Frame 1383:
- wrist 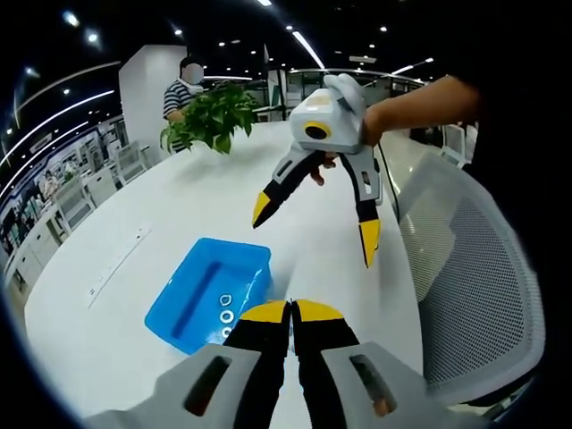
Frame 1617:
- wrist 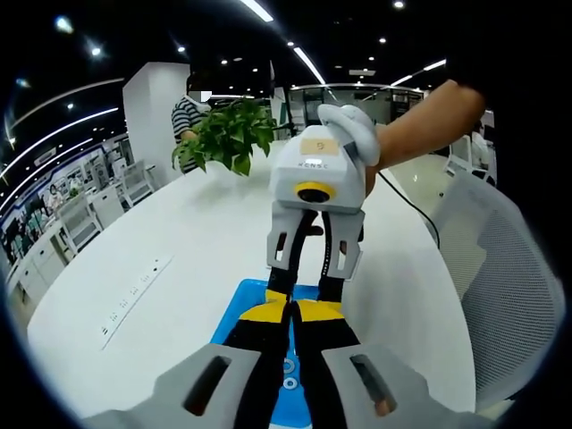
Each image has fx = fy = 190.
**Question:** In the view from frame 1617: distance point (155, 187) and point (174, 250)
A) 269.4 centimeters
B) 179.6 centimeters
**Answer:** A)

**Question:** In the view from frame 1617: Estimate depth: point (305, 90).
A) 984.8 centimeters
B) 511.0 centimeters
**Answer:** B)

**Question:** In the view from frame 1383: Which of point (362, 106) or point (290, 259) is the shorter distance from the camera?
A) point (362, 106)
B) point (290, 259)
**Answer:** A)

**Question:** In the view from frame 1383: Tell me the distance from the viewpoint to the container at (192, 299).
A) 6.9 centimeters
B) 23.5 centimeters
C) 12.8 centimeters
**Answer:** B)

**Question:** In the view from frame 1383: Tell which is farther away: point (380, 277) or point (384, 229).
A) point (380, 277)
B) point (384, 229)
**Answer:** B)

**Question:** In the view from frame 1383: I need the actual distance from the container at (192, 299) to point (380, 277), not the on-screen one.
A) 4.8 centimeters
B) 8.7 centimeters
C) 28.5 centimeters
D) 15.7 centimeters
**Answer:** C)

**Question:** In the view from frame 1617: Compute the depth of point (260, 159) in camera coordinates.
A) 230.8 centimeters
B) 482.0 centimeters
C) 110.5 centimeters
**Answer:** C)

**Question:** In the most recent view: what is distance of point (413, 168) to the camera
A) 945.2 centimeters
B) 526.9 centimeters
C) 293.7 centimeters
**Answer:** C)

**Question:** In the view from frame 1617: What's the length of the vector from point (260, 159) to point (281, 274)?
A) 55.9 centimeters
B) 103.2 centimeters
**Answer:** B)

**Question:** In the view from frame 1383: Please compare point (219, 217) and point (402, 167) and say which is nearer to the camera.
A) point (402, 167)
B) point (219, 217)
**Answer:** B)

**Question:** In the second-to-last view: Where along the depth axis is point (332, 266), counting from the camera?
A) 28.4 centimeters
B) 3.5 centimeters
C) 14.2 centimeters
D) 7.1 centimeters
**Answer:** A)

